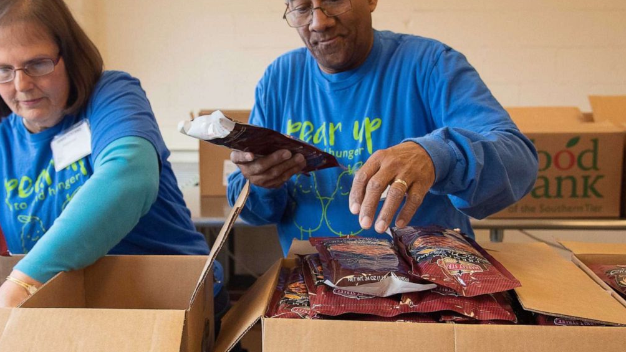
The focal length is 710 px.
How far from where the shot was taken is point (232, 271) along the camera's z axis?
4.00 meters

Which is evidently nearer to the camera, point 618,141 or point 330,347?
point 330,347

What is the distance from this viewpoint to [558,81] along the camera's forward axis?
4.15 m

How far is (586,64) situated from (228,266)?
2.33 metres

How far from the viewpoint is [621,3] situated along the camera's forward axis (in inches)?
160

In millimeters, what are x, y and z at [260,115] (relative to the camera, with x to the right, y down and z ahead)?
(-132, -152, 1787)

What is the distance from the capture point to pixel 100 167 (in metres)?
1.40

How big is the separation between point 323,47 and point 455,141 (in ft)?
1.57

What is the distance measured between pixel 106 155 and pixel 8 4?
0.41 meters

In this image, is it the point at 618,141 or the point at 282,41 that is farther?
the point at 282,41

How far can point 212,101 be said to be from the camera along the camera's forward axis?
422cm

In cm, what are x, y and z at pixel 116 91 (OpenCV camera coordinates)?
(-45, -19, 160)

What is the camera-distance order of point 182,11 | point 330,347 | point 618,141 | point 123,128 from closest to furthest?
point 330,347 → point 123,128 → point 618,141 → point 182,11

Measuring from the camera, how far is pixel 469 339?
93 cm

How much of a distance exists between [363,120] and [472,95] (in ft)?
0.87

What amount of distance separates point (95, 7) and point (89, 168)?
112 inches

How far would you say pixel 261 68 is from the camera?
416cm

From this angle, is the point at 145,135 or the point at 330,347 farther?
the point at 145,135

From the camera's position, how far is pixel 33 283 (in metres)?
1.24

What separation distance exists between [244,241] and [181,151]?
2.44ft

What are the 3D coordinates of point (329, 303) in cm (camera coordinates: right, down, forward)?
(2, 18, 101)

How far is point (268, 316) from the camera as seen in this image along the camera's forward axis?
1011 mm

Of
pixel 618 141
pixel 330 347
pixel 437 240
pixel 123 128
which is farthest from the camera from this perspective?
pixel 618 141
